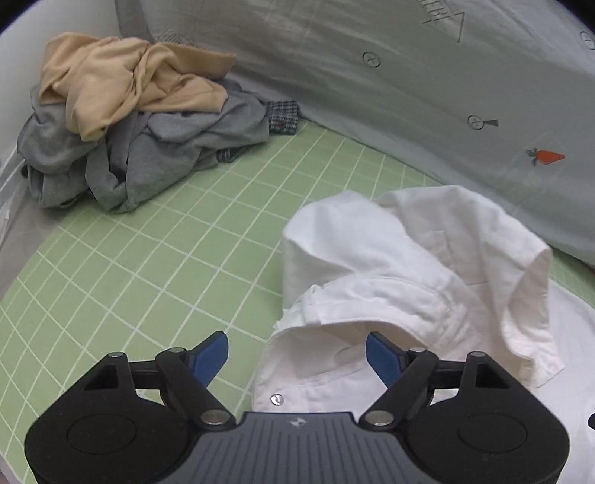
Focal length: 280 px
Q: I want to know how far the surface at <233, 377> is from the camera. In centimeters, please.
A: 21
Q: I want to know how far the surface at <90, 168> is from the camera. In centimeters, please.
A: 25
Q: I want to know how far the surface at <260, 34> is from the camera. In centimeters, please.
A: 35
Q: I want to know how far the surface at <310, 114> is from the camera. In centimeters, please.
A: 45
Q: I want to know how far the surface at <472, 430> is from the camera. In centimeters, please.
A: 5
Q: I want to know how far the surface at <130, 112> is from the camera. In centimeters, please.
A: 26
